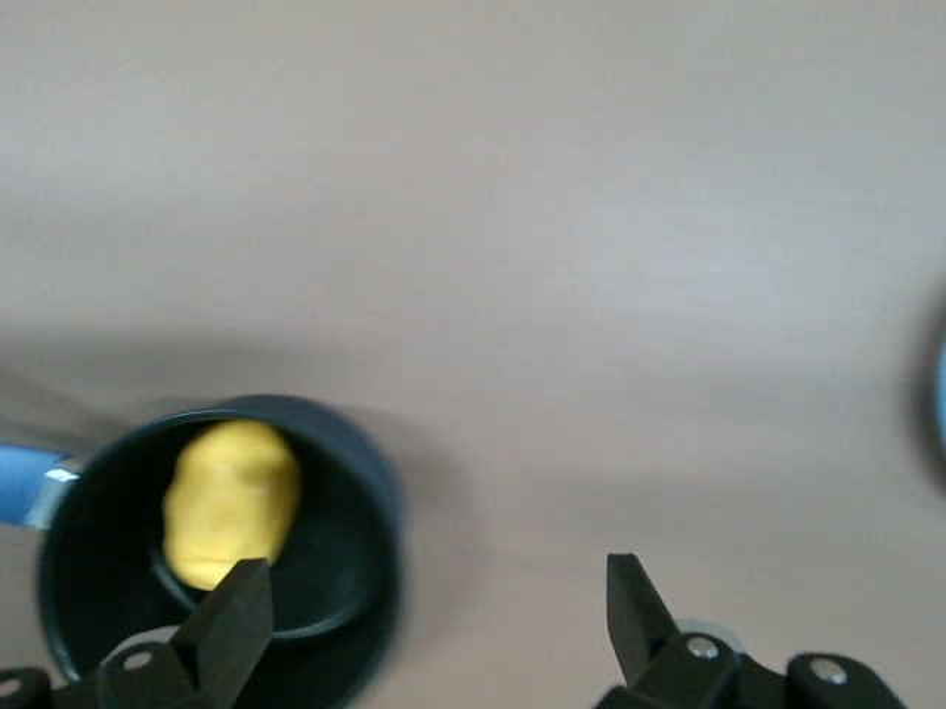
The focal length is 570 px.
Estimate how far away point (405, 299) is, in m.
0.34
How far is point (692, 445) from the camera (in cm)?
35.6
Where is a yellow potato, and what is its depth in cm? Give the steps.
Pixel: (231, 501)
Endpoints: (170, 485), (290, 527)
Size in pixels = √((290 - 170)² + (527 - 485)²) = 127 px
Actual size ≈ 6.5 cm
Distance = focal length × actual size / size in pixels = 570 × 6.5 / 127 = 29.2 cm
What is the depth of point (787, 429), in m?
0.36
